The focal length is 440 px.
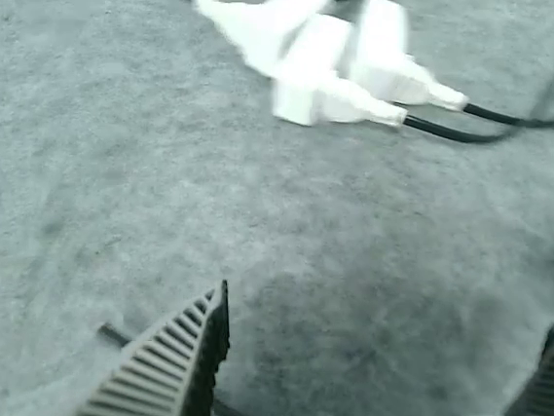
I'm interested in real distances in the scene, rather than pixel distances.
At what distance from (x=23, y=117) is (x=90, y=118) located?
0.022 metres

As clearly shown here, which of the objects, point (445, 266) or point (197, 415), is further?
point (445, 266)

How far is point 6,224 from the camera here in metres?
0.142

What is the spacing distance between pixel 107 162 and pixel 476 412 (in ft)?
0.489

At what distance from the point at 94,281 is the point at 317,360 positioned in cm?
7.7

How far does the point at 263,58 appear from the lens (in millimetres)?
170

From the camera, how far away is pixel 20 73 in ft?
0.512

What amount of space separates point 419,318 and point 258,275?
0.185 feet

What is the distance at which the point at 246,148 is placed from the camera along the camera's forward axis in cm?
15.9

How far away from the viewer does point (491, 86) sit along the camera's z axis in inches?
7.00

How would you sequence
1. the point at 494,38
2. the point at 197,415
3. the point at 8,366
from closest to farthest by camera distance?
the point at 197,415
the point at 8,366
the point at 494,38

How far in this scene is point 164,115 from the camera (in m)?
0.160

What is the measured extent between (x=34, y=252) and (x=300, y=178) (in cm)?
9.2

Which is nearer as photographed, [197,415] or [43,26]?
[197,415]

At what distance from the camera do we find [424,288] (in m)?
0.154

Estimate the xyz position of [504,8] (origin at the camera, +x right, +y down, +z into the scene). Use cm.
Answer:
(9.5, -8.3, 18.8)

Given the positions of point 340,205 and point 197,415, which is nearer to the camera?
point 197,415

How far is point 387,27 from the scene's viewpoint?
16.8 cm

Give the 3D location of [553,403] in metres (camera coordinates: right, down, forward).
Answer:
(0.056, 0.039, 0.089)

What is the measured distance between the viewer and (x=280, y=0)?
0.556 feet

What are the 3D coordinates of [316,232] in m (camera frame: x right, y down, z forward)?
(0.014, 0.009, 0.154)

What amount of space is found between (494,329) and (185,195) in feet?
0.380

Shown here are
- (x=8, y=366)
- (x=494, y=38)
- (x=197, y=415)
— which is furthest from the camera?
(x=494, y=38)
